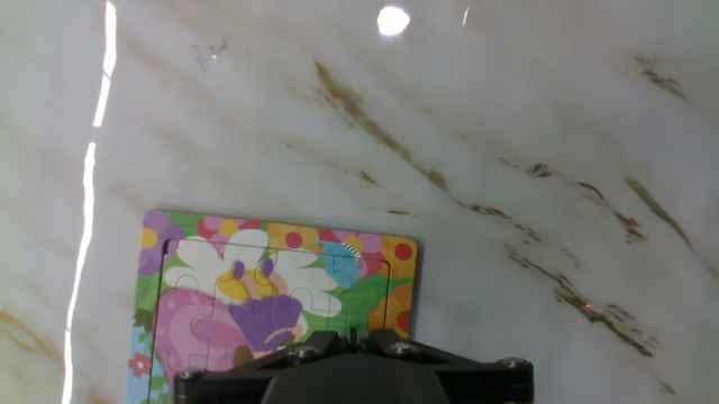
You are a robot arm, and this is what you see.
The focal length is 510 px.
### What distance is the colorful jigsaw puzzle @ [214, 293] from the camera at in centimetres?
27

